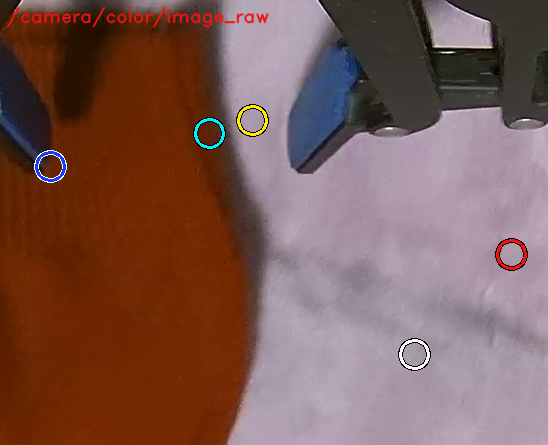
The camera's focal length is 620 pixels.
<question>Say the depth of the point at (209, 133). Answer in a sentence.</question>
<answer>The distance from the camera to the point at (209, 133) comes out to 17.2 cm.</answer>
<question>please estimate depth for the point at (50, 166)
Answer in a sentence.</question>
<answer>The point at (50, 166) appears at a camera distance of 17.2 cm.</answer>
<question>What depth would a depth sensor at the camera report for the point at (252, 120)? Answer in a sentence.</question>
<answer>The estimated depth of the point at (252, 120) from the camera is 17.6 cm.</answer>
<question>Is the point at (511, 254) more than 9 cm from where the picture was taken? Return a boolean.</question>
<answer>true</answer>
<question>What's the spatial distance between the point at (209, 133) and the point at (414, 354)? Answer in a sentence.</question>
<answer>The vector from the point at (209, 133) to the point at (414, 354) has a length of 9.8 cm.</answer>
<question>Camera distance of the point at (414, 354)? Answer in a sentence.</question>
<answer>The camera sees the point at (414, 354) at a depth of 19.9 cm.</answer>
